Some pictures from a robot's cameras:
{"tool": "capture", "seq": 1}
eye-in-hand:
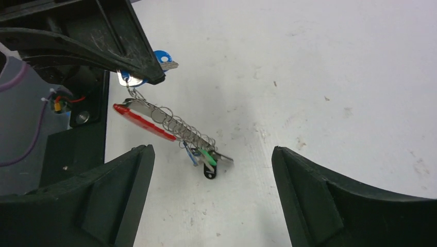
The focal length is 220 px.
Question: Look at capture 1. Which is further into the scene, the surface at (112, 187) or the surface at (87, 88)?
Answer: Of the surface at (112, 187) and the surface at (87, 88), the one with the larger depth is the surface at (87, 88).

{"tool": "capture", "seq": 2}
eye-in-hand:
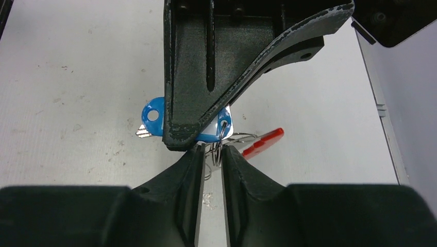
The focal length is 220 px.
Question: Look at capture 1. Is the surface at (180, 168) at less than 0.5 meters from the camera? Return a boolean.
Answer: True

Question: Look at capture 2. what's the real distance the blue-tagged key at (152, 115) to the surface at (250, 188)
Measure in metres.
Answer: A straight line from the blue-tagged key at (152, 115) to the surface at (250, 188) would be 0.068 meters long.

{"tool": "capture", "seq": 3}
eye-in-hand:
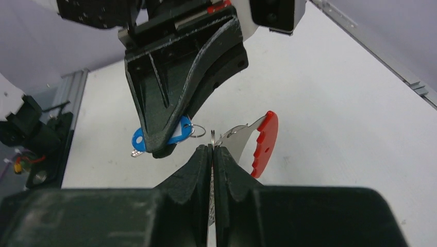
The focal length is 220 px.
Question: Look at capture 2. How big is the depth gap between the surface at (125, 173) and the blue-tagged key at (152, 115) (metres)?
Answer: The depth of the surface at (125, 173) exceeds that of the blue-tagged key at (152, 115) by 0.220 meters.

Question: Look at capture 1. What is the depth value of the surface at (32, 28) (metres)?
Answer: The surface at (32, 28) lies at roughly 0.172 meters from the camera.

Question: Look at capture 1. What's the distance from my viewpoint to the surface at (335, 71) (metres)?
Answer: As far as I can tell, the surface at (335, 71) is 0.401 meters from the camera.

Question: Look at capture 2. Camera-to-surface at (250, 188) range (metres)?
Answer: Looking through the camera, the surface at (250, 188) is about 0.075 meters away.

